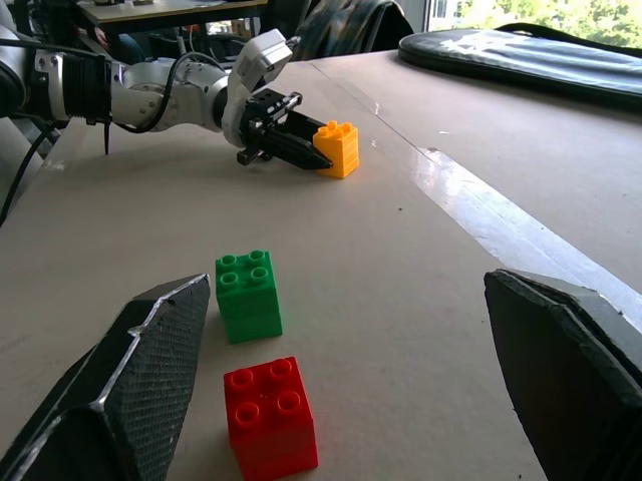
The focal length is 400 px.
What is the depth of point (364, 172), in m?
0.36
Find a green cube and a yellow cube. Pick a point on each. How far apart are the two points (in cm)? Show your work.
Green cube: pixel (248, 295), depth ≈ 20.3 cm
Yellow cube: pixel (338, 147), depth ≈ 34.8 cm
Offset across the image ≈ 12.4 cm
Depth offset = 34.8 - 20.3 = 14.5 cm
Distance = √(offset across the image² + depth offset²) = √(12.4² + 14.5²) = 19.1 cm
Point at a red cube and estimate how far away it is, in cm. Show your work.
Pixel: (269, 416)
Opposite edges: (229, 432), (310, 410)
Apparent span = √((310 - 229)² + (432 - 410)²) = 84 px
Physical span ≈ 3.0 cm
Depth = focal length · physical span / apparent span = 400 · 3.0 / 84 = 14.3 cm
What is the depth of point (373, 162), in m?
0.38
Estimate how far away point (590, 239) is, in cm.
26.6
